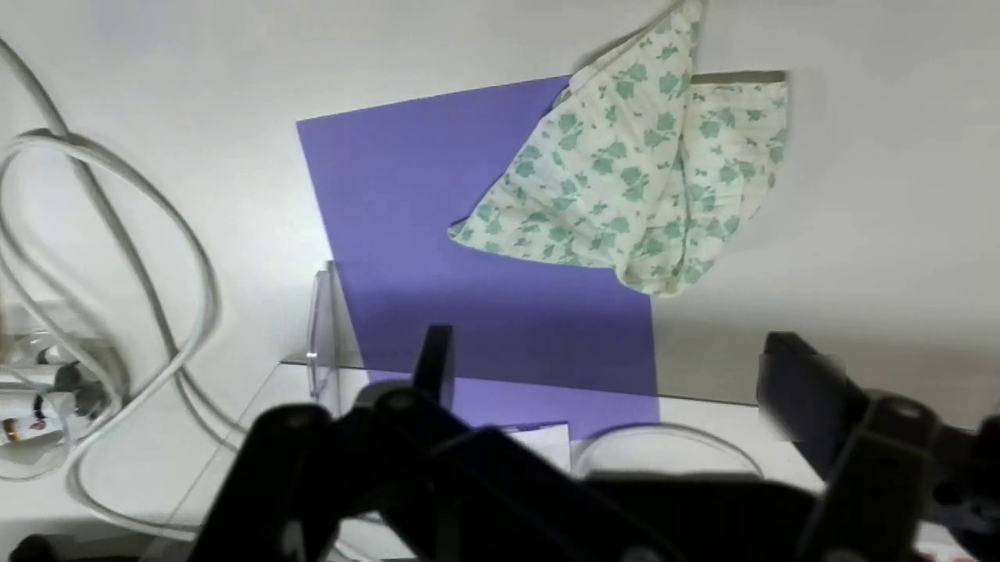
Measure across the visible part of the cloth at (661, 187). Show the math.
Physical span ≈ 15.6 cm
Endpoints: (555, 102), (726, 240)
Span in the image = √((726 − 555)² + (240 − 102)²) = 220 px
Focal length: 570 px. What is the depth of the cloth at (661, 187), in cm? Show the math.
Distance from the camera = focal length × physical span / span in the image = 570 × 15.6 / 220 = 40.4 cm
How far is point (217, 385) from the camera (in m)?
0.534
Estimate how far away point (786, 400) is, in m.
0.147
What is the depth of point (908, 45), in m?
0.408
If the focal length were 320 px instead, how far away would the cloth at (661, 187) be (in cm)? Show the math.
Distance from the camera = focal length × physical span / span in the image = 320 × 15.6 / 220 = 22.7 cm
